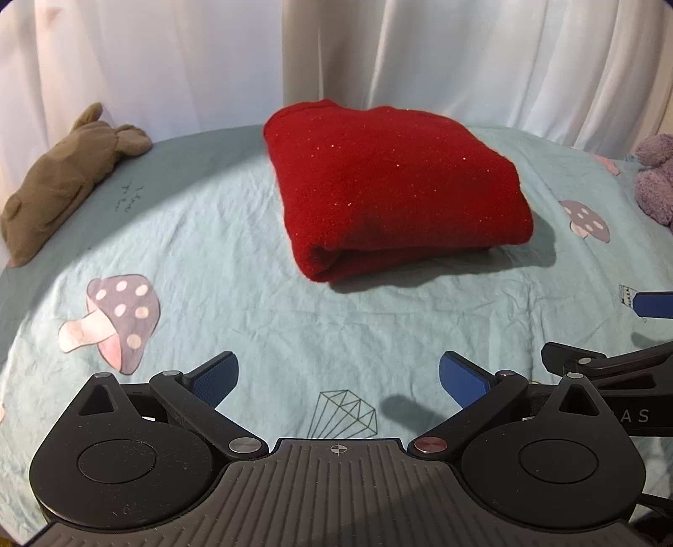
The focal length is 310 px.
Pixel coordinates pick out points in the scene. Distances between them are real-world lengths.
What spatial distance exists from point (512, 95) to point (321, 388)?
2.106 ft

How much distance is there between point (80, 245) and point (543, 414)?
20.72 inches

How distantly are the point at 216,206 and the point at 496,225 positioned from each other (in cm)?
32.2

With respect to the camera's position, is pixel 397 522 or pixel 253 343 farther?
pixel 253 343

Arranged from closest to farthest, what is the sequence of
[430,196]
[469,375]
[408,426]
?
[469,375] < [408,426] < [430,196]

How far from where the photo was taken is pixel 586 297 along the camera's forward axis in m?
0.28

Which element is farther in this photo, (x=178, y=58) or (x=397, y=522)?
(x=178, y=58)

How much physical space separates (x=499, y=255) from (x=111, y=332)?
42.1cm

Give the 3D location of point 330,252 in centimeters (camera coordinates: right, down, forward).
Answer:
(-0.3, -1.9, 25.1)

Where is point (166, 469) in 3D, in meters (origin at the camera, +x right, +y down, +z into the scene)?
(-0.034, 0.039, 0.048)

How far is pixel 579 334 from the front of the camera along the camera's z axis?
24.9 centimetres

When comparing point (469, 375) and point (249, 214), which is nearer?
point (469, 375)

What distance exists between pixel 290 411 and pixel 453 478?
198 mm

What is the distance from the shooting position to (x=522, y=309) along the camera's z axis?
0.27 meters

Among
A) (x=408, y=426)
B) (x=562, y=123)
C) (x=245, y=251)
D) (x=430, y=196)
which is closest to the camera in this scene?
(x=408, y=426)

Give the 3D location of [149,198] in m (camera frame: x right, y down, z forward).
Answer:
(-0.276, -0.116, 0.403)

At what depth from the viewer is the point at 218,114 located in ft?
1.72

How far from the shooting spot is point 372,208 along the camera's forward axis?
0.788ft

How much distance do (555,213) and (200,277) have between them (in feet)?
1.52

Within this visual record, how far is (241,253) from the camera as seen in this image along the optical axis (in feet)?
1.07

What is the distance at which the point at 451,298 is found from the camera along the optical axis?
0.931 ft

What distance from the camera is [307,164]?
279 millimetres

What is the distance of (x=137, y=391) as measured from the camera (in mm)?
81
